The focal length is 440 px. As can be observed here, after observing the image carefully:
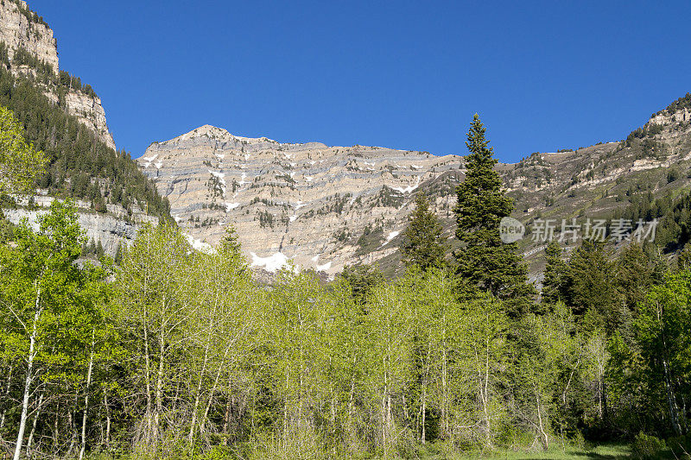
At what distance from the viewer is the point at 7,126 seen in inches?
721

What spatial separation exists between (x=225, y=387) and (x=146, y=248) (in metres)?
7.68

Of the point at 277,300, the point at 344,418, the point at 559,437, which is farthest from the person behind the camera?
the point at 559,437

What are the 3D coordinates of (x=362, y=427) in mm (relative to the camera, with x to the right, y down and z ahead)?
(960, 11279, 25031)

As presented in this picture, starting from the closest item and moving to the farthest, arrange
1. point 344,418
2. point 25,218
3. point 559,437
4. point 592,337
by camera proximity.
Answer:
point 25,218, point 344,418, point 559,437, point 592,337

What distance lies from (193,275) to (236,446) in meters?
9.28

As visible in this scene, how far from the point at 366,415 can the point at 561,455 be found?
1457 cm

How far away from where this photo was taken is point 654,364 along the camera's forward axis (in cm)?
3097

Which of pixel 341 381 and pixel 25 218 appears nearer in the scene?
pixel 25 218

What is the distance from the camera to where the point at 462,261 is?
34.8 m

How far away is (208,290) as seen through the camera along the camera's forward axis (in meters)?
21.8

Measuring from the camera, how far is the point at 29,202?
20.7 m

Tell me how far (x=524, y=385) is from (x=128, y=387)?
27.4m

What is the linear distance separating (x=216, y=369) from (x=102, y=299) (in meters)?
6.21

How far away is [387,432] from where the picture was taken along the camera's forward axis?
2402cm

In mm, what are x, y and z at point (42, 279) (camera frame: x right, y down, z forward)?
(-12597, 2049, 18266)

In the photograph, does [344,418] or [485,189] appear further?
[485,189]

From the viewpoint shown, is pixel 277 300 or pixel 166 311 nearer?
pixel 166 311

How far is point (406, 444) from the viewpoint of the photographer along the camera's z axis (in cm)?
2580

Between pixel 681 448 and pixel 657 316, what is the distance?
19119 mm

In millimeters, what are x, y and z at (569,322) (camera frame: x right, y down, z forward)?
(25068, 10336, 49094)

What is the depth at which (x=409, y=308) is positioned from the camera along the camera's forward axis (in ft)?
102

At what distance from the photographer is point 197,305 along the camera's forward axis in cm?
2166
